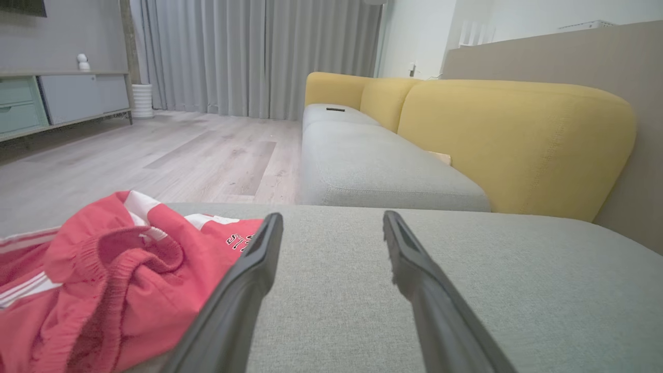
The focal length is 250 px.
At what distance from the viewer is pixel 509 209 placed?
2.559ft

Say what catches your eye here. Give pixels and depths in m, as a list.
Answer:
- garment [103,279]: 0.183 m

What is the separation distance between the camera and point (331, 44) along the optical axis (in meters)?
3.45

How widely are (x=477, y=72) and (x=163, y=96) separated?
3.86 meters

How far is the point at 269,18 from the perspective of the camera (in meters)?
3.24

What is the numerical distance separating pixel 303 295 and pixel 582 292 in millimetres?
371

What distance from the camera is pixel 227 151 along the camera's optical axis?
2.02 metres

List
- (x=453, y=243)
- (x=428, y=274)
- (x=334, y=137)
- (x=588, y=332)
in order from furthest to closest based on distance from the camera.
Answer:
(x=334, y=137), (x=453, y=243), (x=588, y=332), (x=428, y=274)

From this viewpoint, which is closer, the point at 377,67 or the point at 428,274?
the point at 428,274

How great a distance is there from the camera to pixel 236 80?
349.7 centimetres

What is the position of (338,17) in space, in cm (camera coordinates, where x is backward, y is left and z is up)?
(-332.6, -9.2, 240.1)

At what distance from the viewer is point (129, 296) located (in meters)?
0.19

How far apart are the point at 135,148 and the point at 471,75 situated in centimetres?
237.9

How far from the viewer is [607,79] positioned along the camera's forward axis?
0.77 m

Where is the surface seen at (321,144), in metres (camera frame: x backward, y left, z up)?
(-1.086, 0.044, 0.228)

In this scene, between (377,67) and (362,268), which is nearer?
(362,268)

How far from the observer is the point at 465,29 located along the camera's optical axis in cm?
168.9

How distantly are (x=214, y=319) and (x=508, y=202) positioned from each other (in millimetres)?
928
